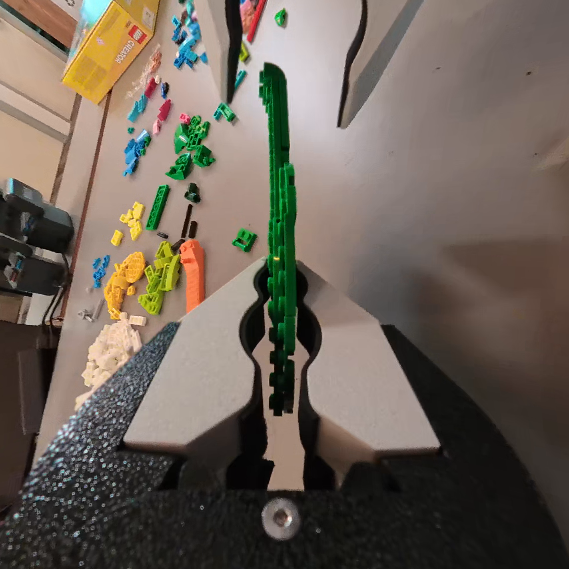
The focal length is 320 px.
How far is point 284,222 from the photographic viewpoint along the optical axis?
4.18 inches

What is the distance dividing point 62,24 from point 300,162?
154.41 inches

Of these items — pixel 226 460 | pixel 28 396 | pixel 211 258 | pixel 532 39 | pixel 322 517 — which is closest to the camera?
pixel 322 517

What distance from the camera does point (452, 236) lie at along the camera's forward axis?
0.476ft

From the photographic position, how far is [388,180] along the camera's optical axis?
0.17 meters

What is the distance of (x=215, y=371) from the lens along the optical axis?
78mm

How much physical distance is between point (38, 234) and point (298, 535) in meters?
0.56

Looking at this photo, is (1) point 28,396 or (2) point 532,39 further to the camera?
(1) point 28,396

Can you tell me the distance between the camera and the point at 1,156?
11.286 ft

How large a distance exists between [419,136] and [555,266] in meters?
0.09

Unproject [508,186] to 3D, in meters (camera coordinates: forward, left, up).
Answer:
(0.137, -0.093, 0.041)

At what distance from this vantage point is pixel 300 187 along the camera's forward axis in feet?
0.70

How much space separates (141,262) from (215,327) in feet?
0.81

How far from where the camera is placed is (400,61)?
0.622 ft

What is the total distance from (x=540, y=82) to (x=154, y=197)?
12.25 inches

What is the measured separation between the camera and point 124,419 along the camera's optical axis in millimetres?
66

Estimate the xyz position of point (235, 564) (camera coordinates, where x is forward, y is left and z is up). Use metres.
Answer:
(0.043, 0.007, -0.039)

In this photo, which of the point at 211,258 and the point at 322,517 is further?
the point at 211,258

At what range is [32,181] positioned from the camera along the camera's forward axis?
3.62 metres

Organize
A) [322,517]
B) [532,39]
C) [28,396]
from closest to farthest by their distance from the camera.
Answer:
[322,517]
[532,39]
[28,396]

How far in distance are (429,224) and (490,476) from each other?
118 mm

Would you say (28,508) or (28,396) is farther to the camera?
(28,396)

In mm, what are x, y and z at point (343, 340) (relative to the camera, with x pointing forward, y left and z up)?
(89, -16, -16)
